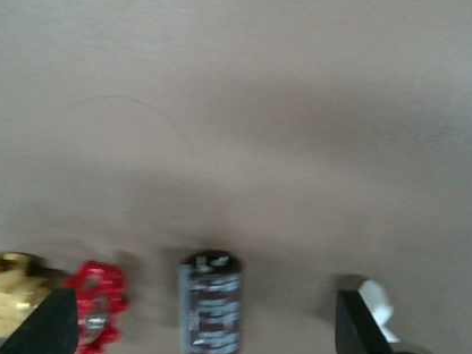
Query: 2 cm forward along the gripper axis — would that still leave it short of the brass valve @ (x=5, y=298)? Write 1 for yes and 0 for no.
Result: 1
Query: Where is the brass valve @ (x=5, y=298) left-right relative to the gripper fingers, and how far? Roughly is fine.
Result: left by 10 cm
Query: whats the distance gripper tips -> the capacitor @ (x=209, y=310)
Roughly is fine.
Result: 4 cm
